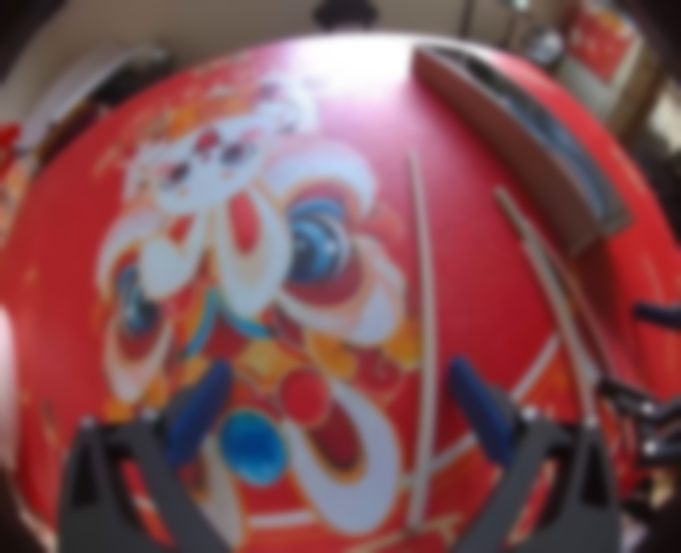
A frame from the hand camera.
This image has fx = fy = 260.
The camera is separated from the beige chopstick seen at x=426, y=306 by twelve centimetres.
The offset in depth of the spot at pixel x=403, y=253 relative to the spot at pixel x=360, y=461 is four centimetres.
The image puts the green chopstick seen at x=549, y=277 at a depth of twelve centimetres.
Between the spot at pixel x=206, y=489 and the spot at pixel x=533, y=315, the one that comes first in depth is the spot at pixel x=206, y=489.
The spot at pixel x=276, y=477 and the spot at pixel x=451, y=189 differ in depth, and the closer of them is the spot at pixel x=276, y=477.
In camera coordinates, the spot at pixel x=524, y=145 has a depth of fourteen centimetres.
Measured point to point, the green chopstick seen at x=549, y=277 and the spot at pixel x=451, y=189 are nine centimetres apart.
